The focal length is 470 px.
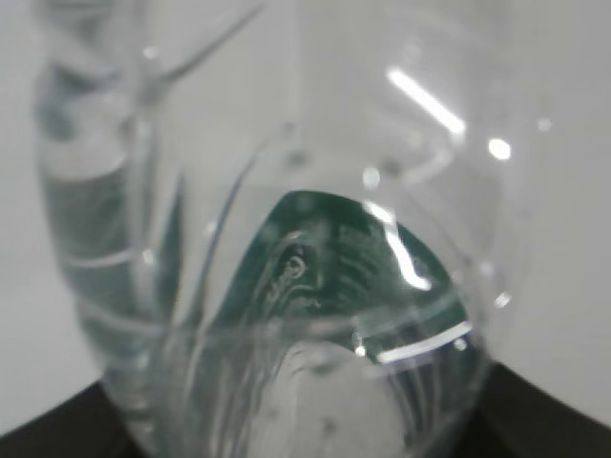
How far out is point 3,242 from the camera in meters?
0.272

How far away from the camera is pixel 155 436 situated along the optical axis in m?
0.073

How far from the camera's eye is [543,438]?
0.061m

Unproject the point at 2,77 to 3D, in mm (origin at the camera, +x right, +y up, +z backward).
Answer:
(-169, 74, -261)

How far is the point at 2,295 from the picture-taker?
0.276 meters

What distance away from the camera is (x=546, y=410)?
70 mm

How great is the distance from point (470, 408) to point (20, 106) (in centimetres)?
29.6

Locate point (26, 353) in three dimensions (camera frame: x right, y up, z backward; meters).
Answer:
(-0.179, -0.091, -0.301)

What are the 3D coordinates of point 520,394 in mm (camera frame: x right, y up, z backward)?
(34, -29, -74)

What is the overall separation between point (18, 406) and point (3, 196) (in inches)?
5.33

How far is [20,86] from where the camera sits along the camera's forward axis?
0.902 ft

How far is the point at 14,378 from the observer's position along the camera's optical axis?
29.2 cm

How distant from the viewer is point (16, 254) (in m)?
0.284

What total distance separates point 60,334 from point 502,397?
0.335 m

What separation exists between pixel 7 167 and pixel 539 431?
0.297 meters

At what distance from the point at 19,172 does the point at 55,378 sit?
14.9 cm

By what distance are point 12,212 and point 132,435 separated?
0.261 metres

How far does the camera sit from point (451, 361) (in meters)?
0.087
